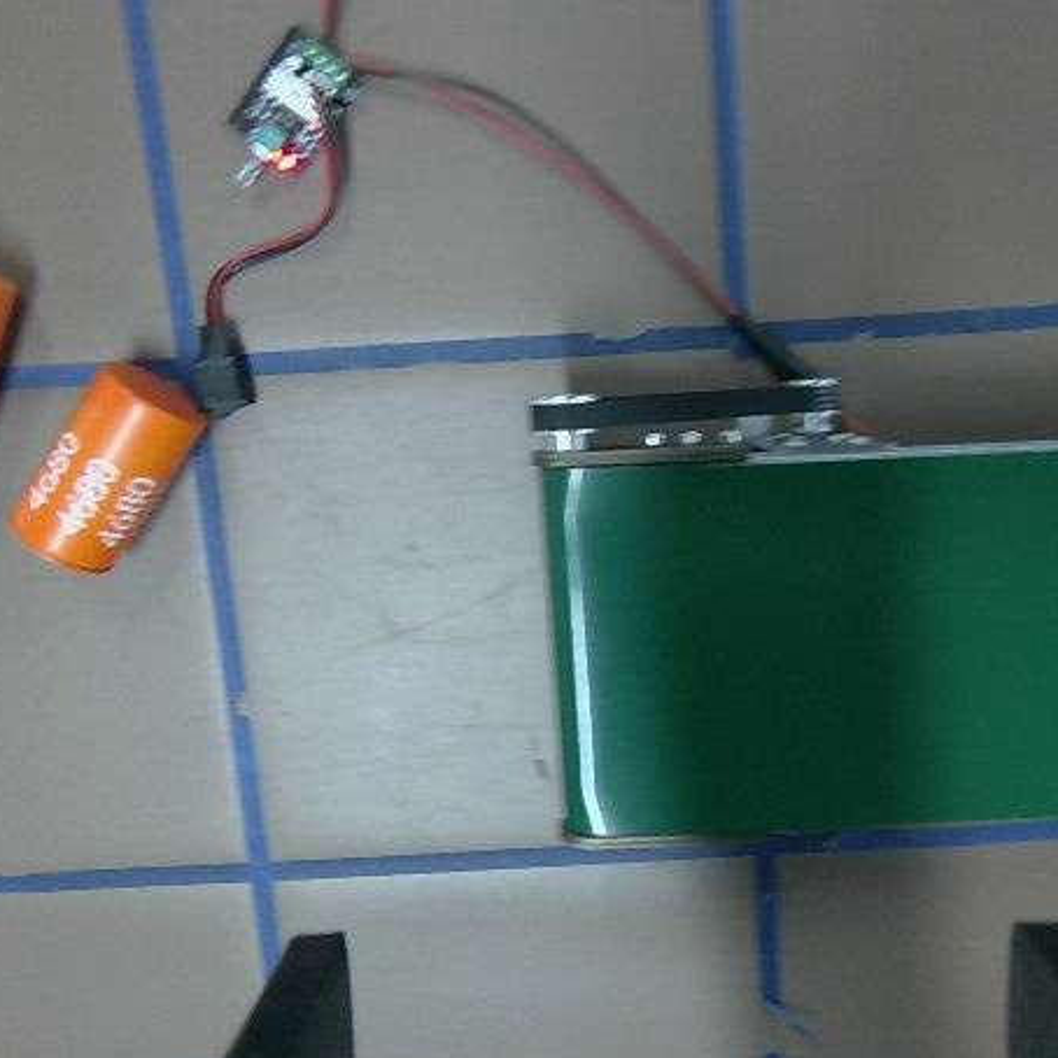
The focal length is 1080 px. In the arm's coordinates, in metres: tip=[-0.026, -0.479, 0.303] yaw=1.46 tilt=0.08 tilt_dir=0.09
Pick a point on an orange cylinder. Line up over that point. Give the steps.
Orange cylinder: at (122, 448)
Going straight down, the gripper lands at: (613, 591)
Gap right in the image ≈ -0.190 m
Gap up in the image ≈ 0.056 m
Image right, in the arm's axes = (cos(yaw), sin(yaw)) = (cos(1.46), sin(1.46)) = (0.111, 0.994)
Image up, in the arm's axes = (-sin(yaw), cos(yaw)) = (-0.994, 0.111)
Move = gap right × image right + gap up × image up = -0.190 × (0.111, 0.994) + 0.056 × (-0.994, 0.111) = (-0.077, -0.183) m
Target = tip + move = (-0.026, -0.479) + (-0.077, -0.183) = (-0.103, -0.662) m
Length of the move = √((-0.077)² + (-0.183)²) = 0.199 m
Lined up already (within 0.02 m)? 0.199 ≥ 0.02, so no
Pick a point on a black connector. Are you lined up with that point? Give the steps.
Black connector: at (220, 371)
Going straight down, the gripper lands at: (613, 591)
Gap right in the image ≈ -0.159 m
Gap up in the image ≈ 0.085 m
Image right, in the arm's axes = (cos(yaw), sin(yaw)) = (cos(1.46), sin(1.46)) = (0.111, 0.994)
Image up, in the arm's axes = (-sin(yaw), cos(yaw)) = (-0.994, 0.111)
Move = gap right × image right + gap up × image up = -0.159 × (0.111, 0.994) + 0.085 × (-0.994, 0.111) = (-0.102, -0.149) m
Target = tip + move = (-0.026, -0.479) + (-0.102, -0.149) = (-0.128, -0.628) m
Length of the move = √((-0.102)² + (-0.149)²) = 0.181 m
Lined up (within 0.02 m)? 0.181 ≥ 0.02, so no
